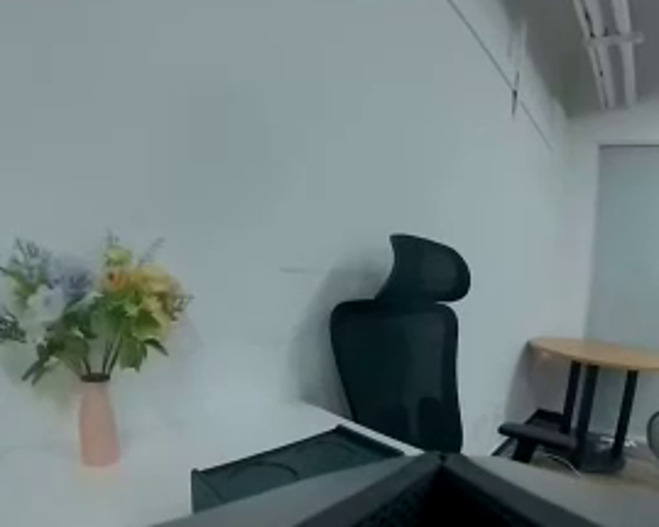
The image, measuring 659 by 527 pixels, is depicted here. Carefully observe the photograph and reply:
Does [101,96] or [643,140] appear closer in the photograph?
[101,96]

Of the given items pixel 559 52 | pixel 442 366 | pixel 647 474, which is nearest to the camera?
pixel 442 366

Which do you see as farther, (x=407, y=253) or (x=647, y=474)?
(x=647, y=474)

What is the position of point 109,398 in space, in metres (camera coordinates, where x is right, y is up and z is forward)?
(-0.337, -0.194, 0.526)

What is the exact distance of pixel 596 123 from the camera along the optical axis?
2.42 m

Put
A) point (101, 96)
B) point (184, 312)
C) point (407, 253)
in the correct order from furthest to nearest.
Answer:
point (407, 253) → point (184, 312) → point (101, 96)

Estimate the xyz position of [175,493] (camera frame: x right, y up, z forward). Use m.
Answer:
(-0.225, -0.308, 0.464)

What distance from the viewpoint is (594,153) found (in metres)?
2.41

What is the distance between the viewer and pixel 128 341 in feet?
1.62

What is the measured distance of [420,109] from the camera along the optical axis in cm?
114.3

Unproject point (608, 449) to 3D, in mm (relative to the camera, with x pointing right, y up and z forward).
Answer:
(1827, -1294, 1871)

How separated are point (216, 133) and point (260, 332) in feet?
1.34

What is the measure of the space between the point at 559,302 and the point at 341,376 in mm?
2396

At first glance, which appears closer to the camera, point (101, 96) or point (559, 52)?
point (101, 96)

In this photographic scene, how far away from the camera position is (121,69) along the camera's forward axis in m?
0.57

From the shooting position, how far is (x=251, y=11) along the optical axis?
2.333 ft

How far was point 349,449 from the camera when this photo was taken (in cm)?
50.2

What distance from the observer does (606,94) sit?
2.20 metres

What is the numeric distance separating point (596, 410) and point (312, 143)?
2.63 metres

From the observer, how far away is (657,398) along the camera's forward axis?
1.90 metres

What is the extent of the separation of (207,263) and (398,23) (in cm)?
90.7

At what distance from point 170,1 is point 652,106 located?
10.744ft

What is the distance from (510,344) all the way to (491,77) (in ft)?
4.75
